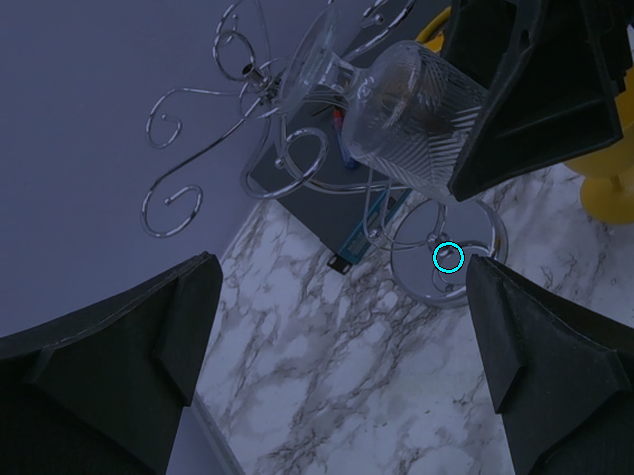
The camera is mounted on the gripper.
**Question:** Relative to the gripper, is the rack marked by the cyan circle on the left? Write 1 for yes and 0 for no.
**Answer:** 0

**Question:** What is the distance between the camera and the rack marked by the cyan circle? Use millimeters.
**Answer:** 518 millimeters

